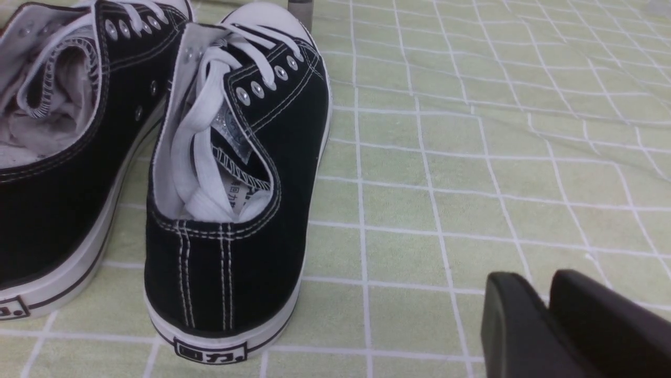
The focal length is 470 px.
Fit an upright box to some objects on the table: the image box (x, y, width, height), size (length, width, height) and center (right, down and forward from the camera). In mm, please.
1. black canvas sneaker: [145, 3, 187, 361]; [240, 72, 83]; [-42, -33, 266] mm

